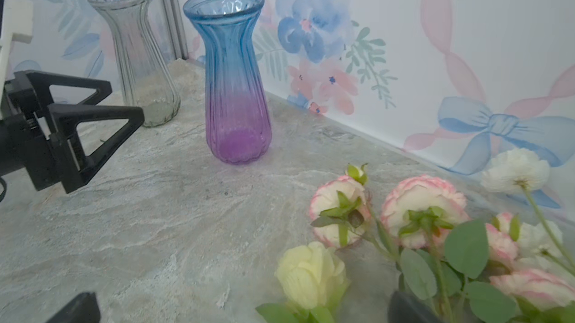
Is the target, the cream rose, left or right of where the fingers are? Right, as far as I can tell.
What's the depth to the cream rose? That's 29.5 centimetres.
